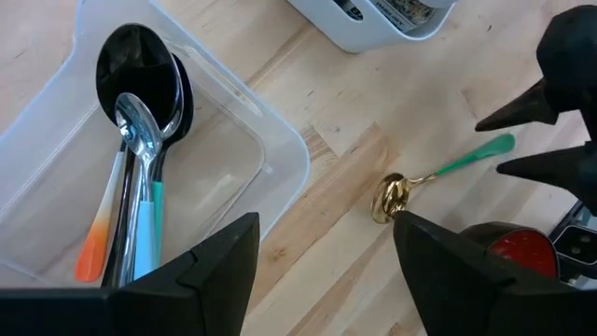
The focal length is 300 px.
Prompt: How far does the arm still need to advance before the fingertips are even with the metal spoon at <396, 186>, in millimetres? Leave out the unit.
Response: 167

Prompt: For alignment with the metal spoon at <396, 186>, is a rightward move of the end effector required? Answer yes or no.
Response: yes

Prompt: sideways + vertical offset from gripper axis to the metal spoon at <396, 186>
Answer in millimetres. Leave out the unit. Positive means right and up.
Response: [80, -56]

